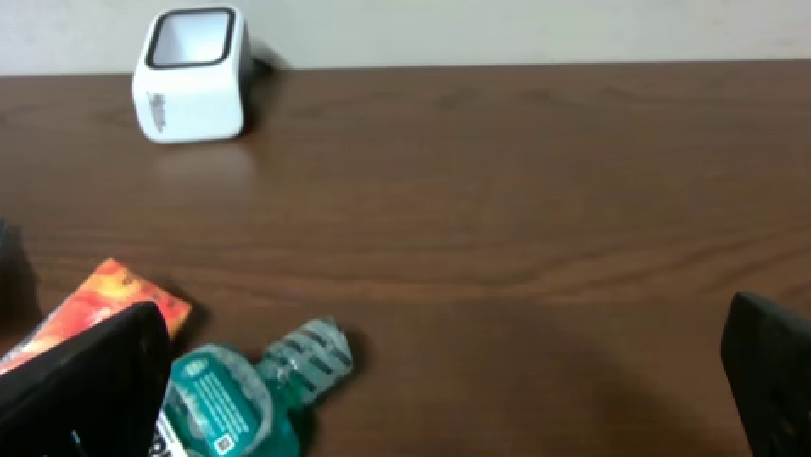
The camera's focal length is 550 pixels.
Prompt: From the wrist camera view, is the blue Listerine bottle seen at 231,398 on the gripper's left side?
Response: yes

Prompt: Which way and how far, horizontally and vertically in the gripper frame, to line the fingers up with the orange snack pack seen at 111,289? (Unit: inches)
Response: left 6.4 inches, down 4.2 inches

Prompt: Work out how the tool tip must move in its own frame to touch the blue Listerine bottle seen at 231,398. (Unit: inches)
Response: left 3.3 inches, down 4.5 inches, forward 3.5 inches

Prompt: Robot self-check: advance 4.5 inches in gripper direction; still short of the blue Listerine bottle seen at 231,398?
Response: no

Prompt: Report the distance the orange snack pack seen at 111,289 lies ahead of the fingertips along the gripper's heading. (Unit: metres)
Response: 0.146 metres

